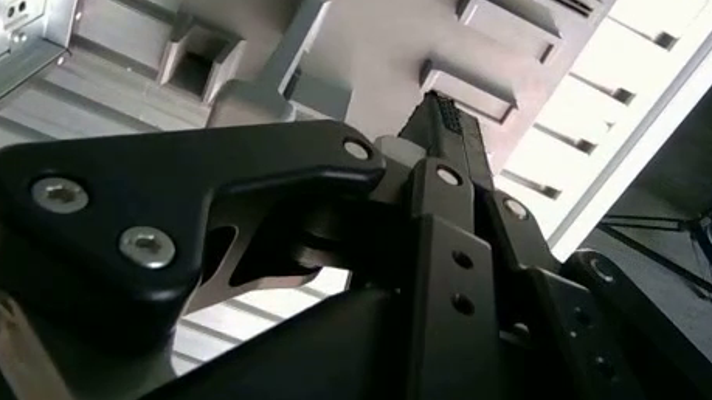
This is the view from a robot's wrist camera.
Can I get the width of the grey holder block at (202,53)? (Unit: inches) 1.6 inches
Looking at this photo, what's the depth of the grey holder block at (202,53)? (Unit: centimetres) 35.2 centimetres
